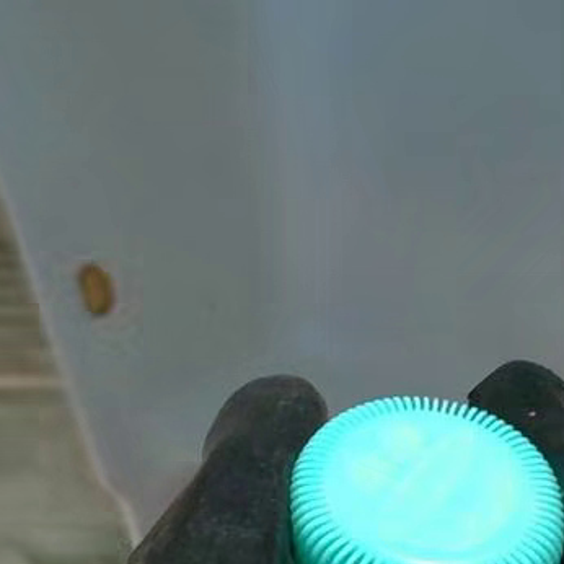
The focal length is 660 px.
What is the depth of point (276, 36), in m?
0.179
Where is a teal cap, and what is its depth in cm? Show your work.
Position in the image: (426, 504)
Endpoints: (295, 546), (561, 546)
Size in the image = 561 - 295 = 266 px
Real size ≈ 2.6 cm
Distance from the camera = focal length · real size / size in the image = 660 · 2.6 / 266 = 6.5 cm
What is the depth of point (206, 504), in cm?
6.4
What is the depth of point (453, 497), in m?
0.066
